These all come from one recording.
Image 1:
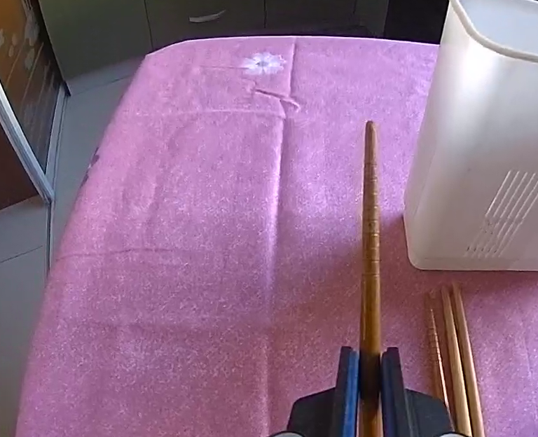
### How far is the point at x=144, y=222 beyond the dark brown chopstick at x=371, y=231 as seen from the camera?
14.7cm

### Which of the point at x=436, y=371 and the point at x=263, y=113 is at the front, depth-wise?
the point at x=436, y=371

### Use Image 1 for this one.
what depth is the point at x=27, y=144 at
115.4cm

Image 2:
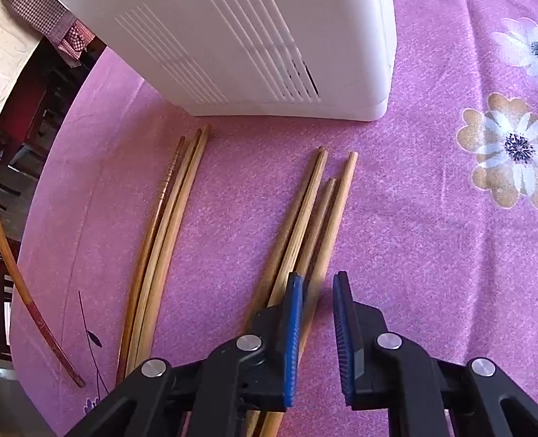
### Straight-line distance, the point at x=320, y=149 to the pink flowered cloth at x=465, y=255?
8.7cm

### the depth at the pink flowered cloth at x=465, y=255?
11.0cm

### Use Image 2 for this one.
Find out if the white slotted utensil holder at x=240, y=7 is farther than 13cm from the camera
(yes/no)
no

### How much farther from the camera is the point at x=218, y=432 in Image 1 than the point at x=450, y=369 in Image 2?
13.7cm

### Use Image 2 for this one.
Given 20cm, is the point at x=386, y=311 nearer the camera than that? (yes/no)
yes

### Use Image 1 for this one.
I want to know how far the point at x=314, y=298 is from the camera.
24.8cm

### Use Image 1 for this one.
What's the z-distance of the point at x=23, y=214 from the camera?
129.5cm

